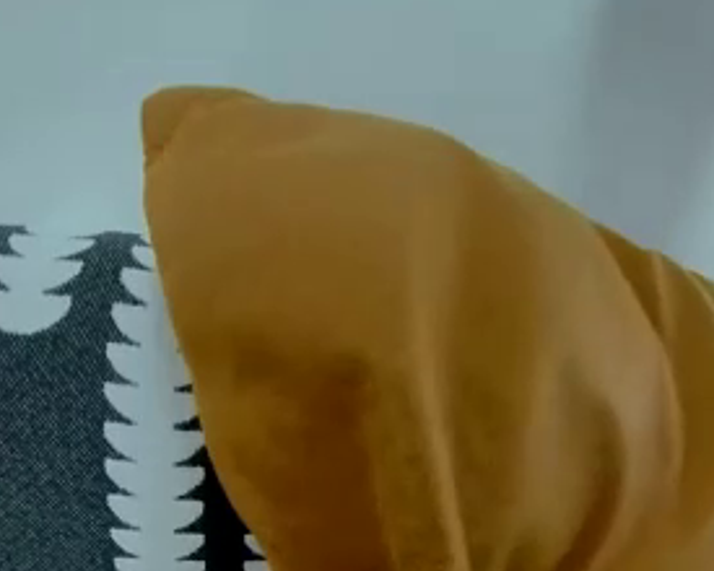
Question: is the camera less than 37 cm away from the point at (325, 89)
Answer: yes

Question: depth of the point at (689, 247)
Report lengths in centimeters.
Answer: around 31.3 cm

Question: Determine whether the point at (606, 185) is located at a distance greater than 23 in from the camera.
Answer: no

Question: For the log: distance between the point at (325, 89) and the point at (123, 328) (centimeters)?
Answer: around 15.9 cm

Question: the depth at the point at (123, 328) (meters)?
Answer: around 0.163 m

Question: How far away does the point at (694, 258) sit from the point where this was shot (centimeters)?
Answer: around 31.8 cm

